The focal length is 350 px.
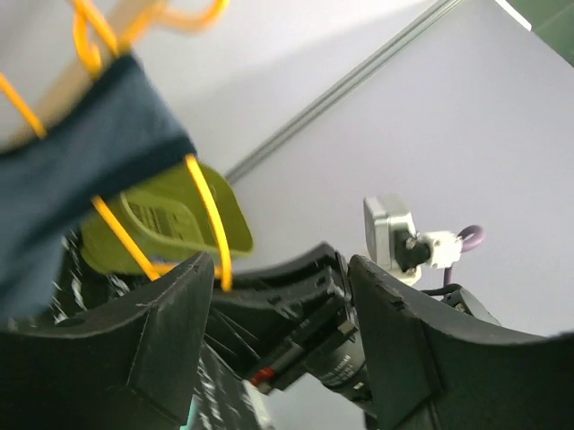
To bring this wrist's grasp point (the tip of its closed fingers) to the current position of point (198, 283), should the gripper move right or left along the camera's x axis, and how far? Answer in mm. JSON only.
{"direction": "left", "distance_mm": 31}

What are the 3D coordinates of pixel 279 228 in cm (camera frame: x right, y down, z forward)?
(-2.4, 2.9, 95.6)

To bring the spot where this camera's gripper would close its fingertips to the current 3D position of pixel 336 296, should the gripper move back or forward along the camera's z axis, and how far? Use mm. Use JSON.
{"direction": "forward", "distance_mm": 64}

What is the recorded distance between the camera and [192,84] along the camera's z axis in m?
0.717

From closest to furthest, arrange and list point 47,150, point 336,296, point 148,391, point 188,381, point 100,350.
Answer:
point 100,350 → point 148,391 → point 188,381 → point 336,296 → point 47,150

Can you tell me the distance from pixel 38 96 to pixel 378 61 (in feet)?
2.430

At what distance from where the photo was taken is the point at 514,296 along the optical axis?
0.683 m

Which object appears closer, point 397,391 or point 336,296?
point 397,391

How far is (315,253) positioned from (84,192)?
0.170 m

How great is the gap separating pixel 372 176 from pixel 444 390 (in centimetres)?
82.6

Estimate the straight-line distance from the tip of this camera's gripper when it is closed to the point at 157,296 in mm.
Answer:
64

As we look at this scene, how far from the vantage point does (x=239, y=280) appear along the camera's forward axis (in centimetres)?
25.6

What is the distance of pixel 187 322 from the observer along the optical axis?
0.380 feet

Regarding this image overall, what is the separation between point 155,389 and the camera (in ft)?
0.293

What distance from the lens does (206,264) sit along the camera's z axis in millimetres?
140

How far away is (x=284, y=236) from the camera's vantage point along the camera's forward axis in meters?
0.945

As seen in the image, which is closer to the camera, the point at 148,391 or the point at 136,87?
the point at 148,391

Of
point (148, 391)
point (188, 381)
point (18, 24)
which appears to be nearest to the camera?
point (148, 391)

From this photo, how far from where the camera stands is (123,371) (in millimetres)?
72

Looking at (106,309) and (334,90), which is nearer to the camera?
(106,309)

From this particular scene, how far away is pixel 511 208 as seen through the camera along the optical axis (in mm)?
709

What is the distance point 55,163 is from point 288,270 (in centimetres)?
17.8

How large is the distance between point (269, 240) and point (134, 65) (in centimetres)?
76.8

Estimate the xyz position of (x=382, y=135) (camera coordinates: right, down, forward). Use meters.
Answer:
(0.233, -0.205, 0.863)

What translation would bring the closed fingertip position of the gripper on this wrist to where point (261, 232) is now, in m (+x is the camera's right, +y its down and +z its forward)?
(-0.073, 0.020, 0.831)

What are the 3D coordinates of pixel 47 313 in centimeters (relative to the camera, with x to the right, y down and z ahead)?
(-38.6, 15.3, 55.5)

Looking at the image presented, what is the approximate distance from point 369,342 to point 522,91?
83.4cm
